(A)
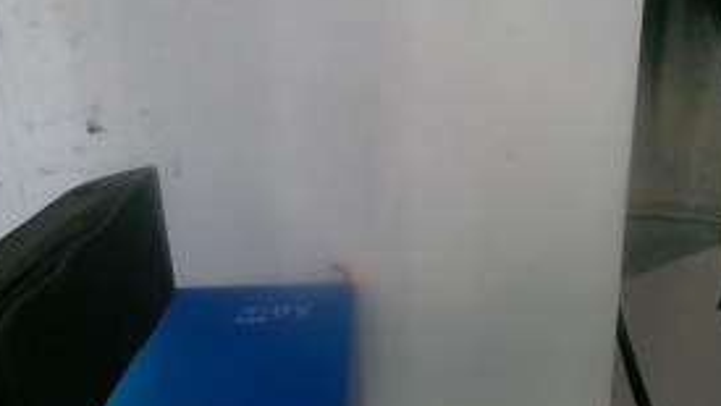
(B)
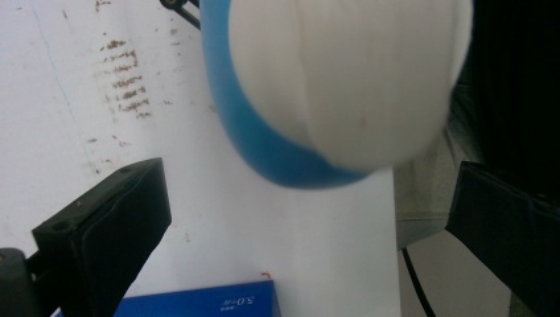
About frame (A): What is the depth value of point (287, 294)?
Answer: 284 millimetres.
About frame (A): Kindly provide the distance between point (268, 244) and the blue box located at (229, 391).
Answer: 86 millimetres.
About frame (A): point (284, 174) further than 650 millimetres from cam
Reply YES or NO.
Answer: NO.
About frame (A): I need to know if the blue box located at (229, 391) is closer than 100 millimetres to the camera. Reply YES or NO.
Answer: NO.
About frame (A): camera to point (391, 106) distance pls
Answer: 266 millimetres.
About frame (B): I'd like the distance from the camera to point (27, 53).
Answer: 259 millimetres.
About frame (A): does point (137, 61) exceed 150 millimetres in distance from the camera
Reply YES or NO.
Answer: YES.
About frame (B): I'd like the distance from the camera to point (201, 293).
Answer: 313 millimetres.
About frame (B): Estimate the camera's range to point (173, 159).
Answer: 284 millimetres.
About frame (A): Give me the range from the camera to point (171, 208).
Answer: 284 millimetres.
